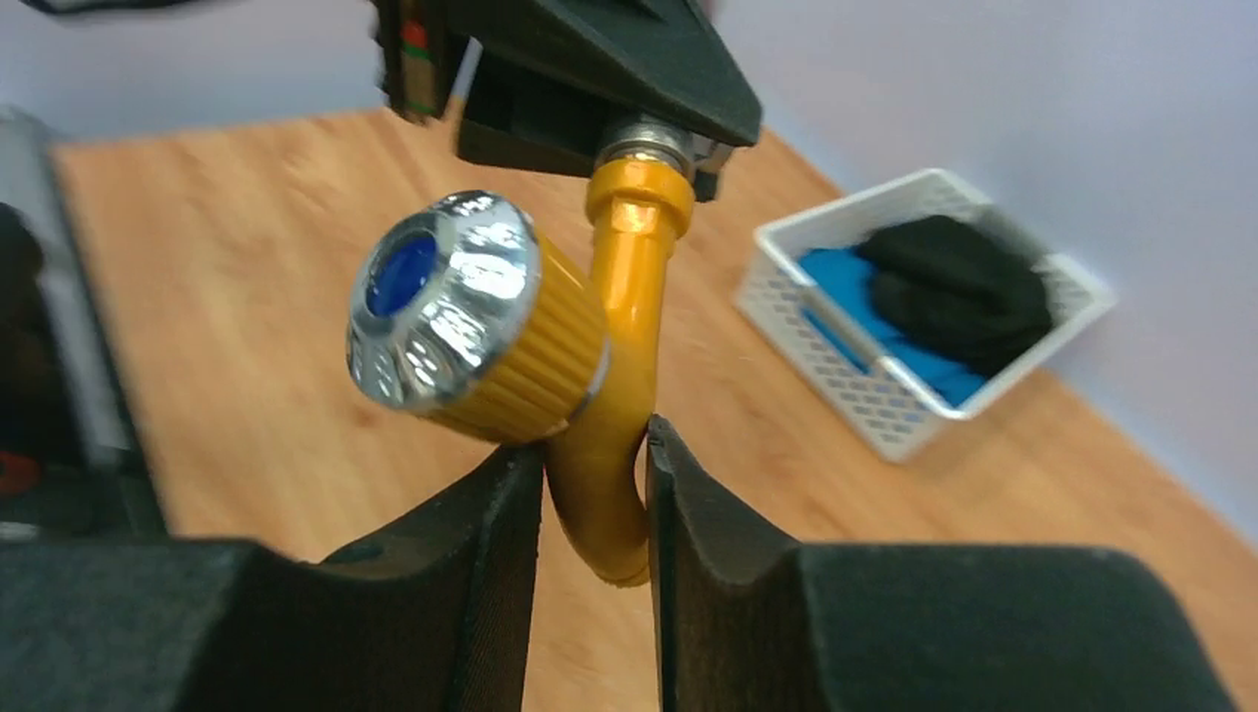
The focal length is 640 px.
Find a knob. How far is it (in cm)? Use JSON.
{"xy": [478, 319], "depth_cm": 9.9}
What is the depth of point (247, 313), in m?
0.448
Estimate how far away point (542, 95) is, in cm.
18.1
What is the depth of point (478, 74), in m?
0.178
